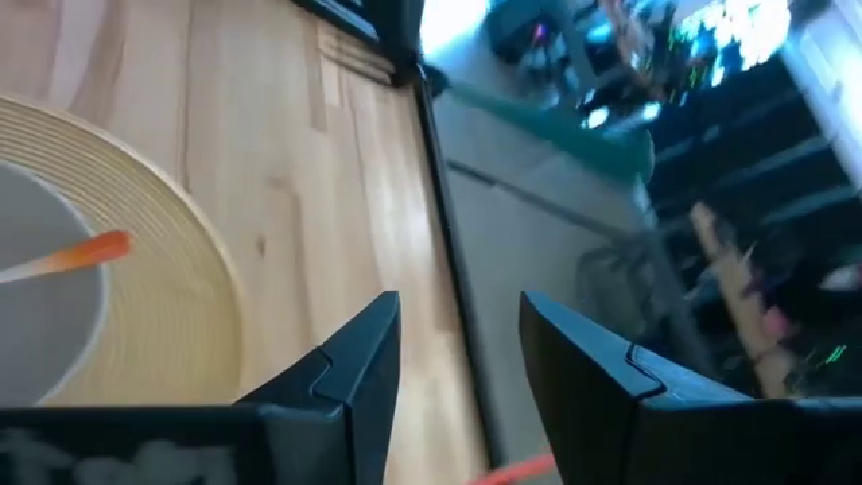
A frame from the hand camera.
### Does the end effector need a leftward or rightward shift to align with the spoon?
Left

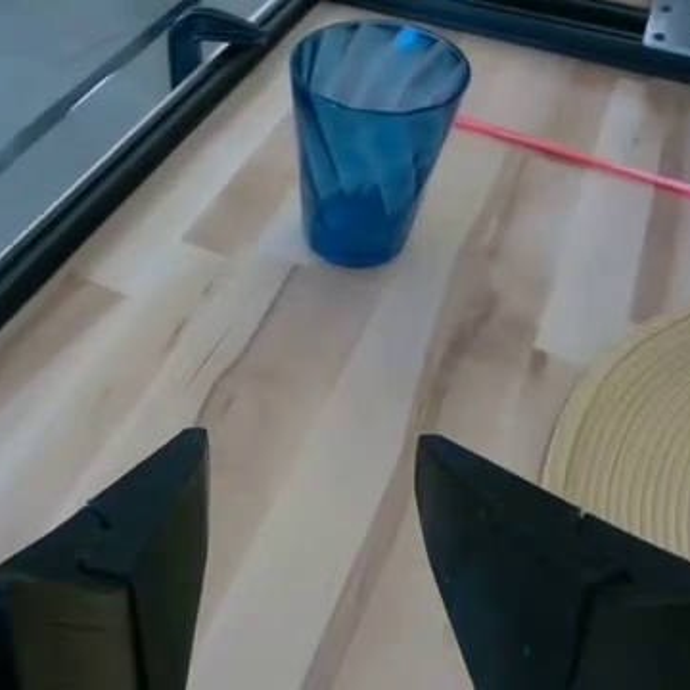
### Does the end effector need a leftward or rightward shift to align with the blue translucent cup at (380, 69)?
Right

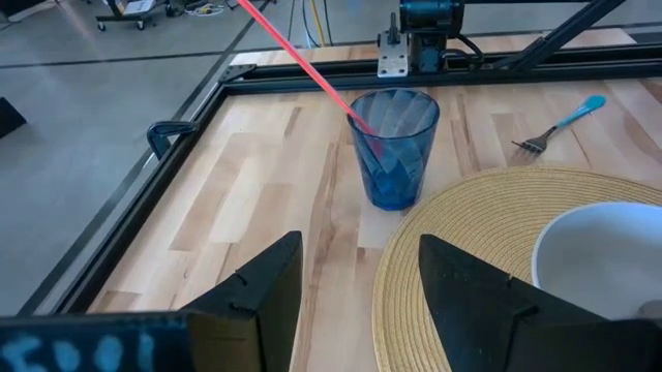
### Does the end effector need a leftward or rightward shift to align with the translucent blue plastic cup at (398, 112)?
Right

